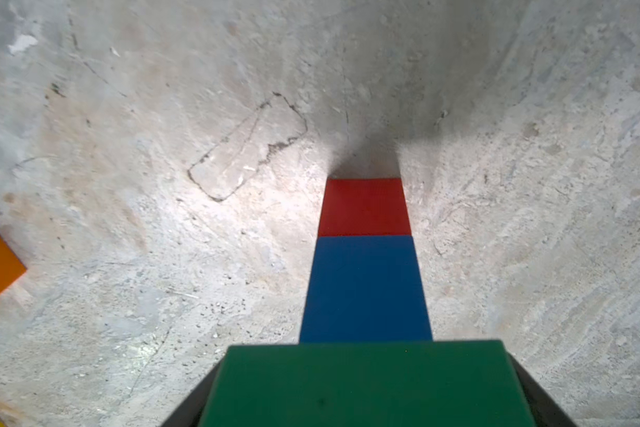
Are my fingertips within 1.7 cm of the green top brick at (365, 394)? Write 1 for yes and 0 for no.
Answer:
0
